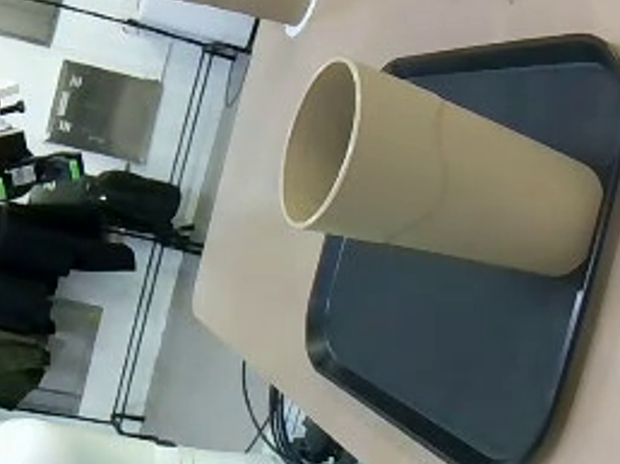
> What width must the gripper clear to close on the cup at (388,162)? Round it. Say it as you would aloud.
seven centimetres
